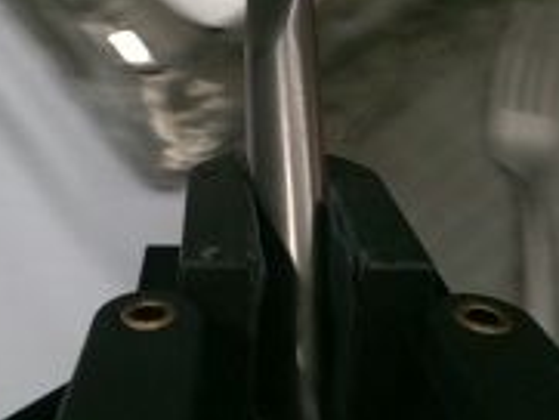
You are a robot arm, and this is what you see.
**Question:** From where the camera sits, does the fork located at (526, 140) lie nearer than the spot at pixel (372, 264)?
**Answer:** Nope.

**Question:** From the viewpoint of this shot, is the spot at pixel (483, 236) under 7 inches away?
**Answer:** Nope.

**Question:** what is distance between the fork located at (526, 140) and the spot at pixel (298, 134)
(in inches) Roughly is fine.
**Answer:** 7 inches.

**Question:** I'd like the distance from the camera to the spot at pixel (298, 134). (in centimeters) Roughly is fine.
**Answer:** 9 centimeters.

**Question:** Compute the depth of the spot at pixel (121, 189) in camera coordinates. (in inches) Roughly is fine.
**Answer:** 9 inches.

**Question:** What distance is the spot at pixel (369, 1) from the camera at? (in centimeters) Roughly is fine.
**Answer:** 28 centimeters.

